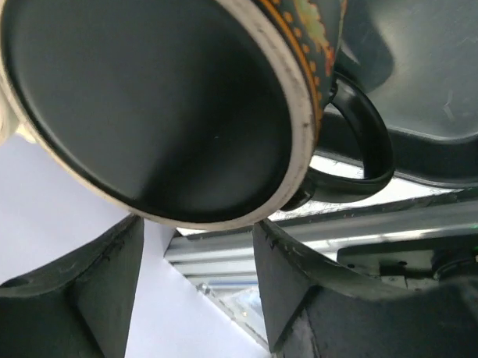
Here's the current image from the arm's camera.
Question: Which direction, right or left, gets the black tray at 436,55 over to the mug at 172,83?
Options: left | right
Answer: left

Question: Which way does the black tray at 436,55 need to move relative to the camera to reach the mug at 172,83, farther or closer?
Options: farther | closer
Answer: closer

